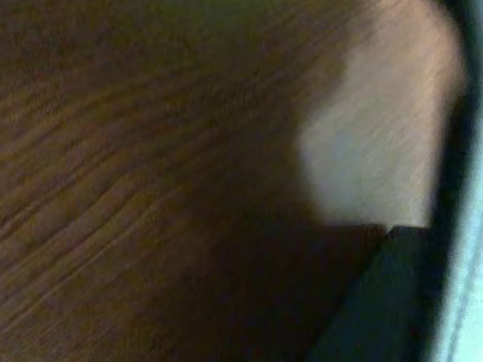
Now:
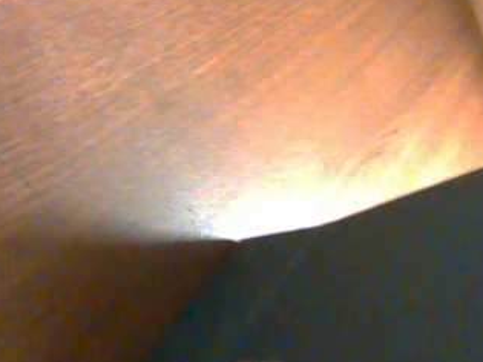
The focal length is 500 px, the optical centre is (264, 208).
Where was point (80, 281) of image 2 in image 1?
[252, 266]
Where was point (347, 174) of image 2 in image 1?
hidden
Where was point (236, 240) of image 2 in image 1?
[391, 225]
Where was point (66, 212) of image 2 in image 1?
[249, 170]
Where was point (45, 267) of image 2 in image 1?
[220, 245]
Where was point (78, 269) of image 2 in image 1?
[253, 250]
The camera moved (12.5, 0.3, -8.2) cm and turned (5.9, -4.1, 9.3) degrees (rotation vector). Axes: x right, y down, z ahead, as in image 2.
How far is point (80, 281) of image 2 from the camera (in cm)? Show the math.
Same point in image 1: (252, 266)
Lens distortion: small
Without the rotation = (252, 266) rotated by (-5.9, 4.1, -9.3) degrees = (302, 317)
Parallax in x = 302 - 80 = 222 px
Pixels from centre = 302 - 264 = 38 px
Depth = (focal length * move right - pixels from centre * move ahead) / parallax = (500 * 12.5 - 38 * (-8.2)) / 222 = (6250 - (-311.6)) / 222 = 6561.6 / 222 = 29.6 cm
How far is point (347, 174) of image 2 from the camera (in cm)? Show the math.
Same point in image 1: hidden, so can't triangulate
Estimated depth ~ 49.8 cm
